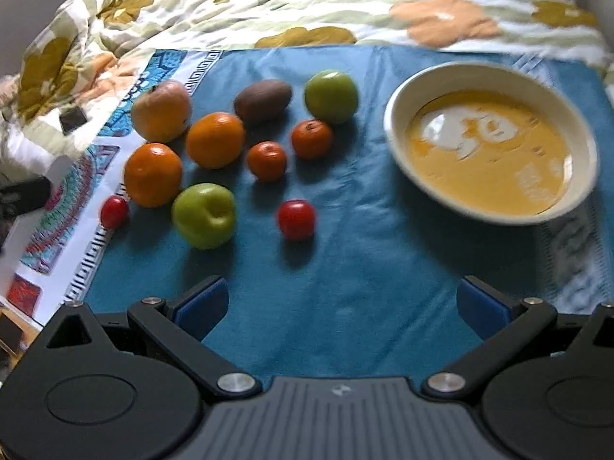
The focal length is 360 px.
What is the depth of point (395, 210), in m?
0.293
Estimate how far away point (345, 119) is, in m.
0.347
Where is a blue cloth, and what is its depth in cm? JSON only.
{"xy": [360, 301], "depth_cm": 25.1}
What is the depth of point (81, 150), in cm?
68.4
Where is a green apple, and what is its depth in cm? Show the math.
Position in the image: (203, 212)
Opposite edges: (202, 183), (204, 249)
Apparent span = sqrt((204 - 202)**2 + (249 - 183)**2) = 66 px
True span ~ 5.2 cm
Distance from the camera = focal length * true span / apparent span = 360 * 5.2 / 66 = 28.4 cm
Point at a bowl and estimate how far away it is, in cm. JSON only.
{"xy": [434, 82], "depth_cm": 35.5}
